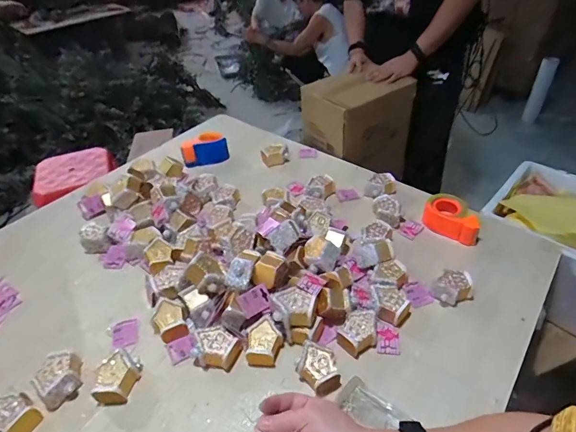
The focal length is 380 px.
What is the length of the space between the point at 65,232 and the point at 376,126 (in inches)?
38.62

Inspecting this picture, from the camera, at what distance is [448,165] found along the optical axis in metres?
2.062

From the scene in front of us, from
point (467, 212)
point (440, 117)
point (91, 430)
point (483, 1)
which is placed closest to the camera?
point (91, 430)

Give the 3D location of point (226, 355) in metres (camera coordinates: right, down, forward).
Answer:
(-0.107, 0.249, 0.697)

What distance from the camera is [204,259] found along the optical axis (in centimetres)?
77.3

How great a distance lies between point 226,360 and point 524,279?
65.4 centimetres

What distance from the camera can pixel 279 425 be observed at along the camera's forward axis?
1.288 feet

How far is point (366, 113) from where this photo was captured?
125.4 cm

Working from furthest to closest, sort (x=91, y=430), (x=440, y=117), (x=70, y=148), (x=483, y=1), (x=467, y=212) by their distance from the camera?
(x=70, y=148)
(x=440, y=117)
(x=483, y=1)
(x=467, y=212)
(x=91, y=430)

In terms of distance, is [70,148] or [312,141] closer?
[312,141]

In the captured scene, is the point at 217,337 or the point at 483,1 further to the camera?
the point at 483,1

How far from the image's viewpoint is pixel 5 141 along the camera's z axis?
2247mm

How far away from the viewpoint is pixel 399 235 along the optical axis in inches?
36.27

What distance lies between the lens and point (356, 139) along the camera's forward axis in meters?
1.377

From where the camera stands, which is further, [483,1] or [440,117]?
[440,117]

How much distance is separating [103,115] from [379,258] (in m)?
2.017

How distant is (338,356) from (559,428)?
16.00 inches

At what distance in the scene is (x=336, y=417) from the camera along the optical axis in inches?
14.80

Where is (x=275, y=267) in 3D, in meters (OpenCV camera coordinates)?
(-0.023, 0.100, 0.754)

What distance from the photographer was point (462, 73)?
1.400 m

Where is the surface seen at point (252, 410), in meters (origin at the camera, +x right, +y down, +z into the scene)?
(-0.059, 0.332, 0.662)

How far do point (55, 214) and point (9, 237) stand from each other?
109 millimetres

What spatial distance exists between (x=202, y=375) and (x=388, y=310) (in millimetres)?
370
